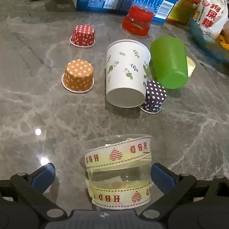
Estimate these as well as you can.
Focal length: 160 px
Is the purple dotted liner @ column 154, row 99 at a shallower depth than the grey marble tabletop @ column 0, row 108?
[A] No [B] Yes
A
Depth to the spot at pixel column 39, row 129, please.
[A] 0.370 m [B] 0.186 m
B
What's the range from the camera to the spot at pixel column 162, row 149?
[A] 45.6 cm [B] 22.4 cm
B
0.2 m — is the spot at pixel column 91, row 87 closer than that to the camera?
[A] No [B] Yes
A
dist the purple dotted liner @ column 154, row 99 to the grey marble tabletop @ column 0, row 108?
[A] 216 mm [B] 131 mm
A
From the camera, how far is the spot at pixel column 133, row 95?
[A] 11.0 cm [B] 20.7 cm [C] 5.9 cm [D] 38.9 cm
B
